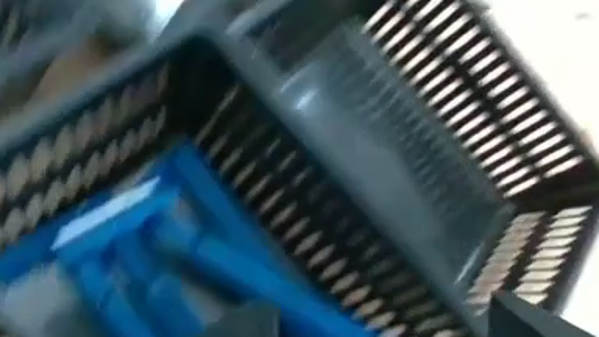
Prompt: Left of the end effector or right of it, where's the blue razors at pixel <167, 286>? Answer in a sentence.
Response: Relative to the gripper, the blue razors at pixel <167, 286> are on the left.

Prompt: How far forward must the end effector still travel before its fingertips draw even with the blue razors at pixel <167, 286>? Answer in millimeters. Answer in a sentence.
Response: The fingertips would draw even with the blue razors at pixel <167, 286> after a forward move of 46 millimeters.

